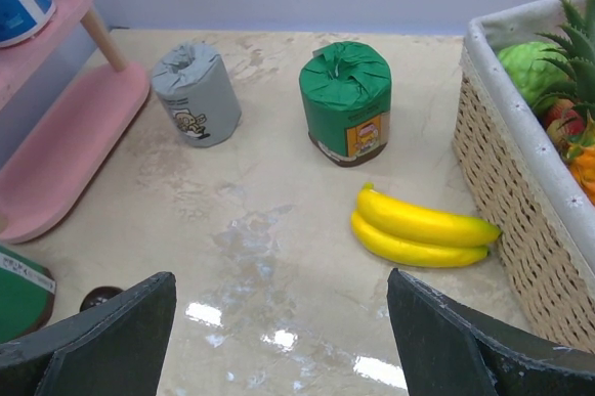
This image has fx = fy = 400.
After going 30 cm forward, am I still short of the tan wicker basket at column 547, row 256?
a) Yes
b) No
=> b
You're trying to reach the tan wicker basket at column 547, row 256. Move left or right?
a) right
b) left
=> a
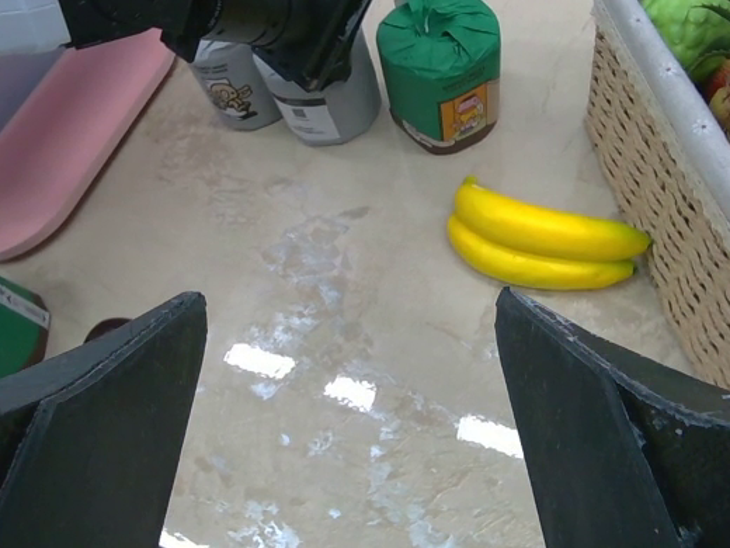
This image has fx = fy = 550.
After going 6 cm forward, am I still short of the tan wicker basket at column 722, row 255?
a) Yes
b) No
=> a
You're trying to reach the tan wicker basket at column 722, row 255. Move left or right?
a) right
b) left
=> a
